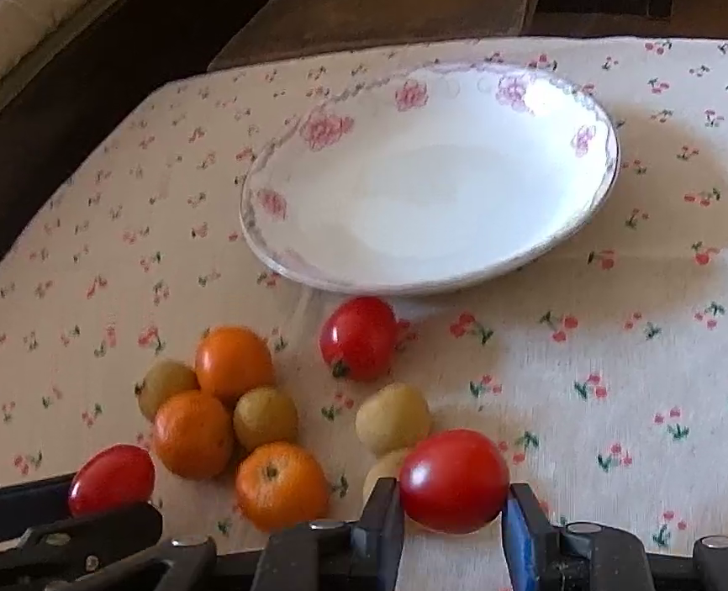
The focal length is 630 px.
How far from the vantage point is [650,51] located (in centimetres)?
36.7

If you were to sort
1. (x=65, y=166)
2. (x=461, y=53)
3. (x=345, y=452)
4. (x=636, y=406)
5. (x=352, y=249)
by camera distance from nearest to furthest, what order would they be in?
(x=636, y=406) < (x=345, y=452) < (x=352, y=249) < (x=461, y=53) < (x=65, y=166)

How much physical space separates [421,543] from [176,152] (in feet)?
1.110

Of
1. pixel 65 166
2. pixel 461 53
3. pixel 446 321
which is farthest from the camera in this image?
pixel 65 166

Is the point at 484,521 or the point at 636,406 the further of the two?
the point at 636,406

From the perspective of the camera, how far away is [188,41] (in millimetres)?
656

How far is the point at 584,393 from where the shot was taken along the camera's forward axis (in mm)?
225

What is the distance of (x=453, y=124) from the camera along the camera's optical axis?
0.351 meters

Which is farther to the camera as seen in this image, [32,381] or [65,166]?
[65,166]

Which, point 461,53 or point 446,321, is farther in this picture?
point 461,53

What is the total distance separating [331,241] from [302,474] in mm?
132

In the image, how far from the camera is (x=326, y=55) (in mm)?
480

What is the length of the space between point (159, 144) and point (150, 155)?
0.051ft

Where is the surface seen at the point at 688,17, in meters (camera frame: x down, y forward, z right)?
(-0.483, 0.874, 0.522)

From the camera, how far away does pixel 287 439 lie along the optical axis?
236mm

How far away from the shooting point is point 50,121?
482mm

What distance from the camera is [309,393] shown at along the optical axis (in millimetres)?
260

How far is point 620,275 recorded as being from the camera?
25.5cm

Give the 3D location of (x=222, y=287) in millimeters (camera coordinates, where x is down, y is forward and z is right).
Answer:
(-5, 320, -74)

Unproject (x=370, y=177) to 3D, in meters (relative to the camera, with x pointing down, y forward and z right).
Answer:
(-0.065, 0.340, 0.003)

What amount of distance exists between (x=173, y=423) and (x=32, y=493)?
0.062 meters

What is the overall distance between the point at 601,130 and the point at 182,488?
0.250 m

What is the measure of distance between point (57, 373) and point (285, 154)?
172 millimetres
